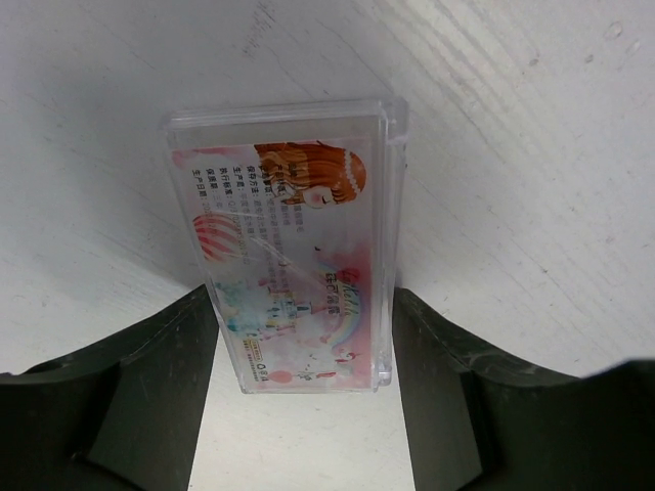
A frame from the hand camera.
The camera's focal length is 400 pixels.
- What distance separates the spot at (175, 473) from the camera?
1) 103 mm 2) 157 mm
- 1
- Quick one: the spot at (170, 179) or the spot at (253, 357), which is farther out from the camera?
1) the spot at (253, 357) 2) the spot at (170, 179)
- 1
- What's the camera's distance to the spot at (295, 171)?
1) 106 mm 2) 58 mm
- 1
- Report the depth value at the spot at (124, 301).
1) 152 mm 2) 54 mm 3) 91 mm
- 1
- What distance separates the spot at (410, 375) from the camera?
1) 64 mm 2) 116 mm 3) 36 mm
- 2
